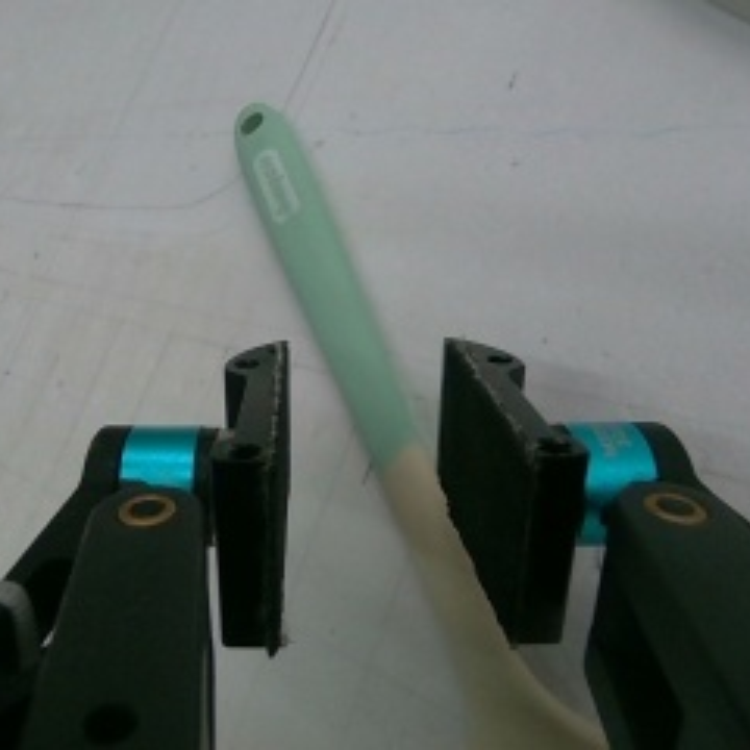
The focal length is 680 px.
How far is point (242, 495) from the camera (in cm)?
7.3
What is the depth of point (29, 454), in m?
0.180
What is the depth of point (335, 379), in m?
0.139
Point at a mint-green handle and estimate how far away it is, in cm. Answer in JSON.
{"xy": [285, 195], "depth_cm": 16.5}
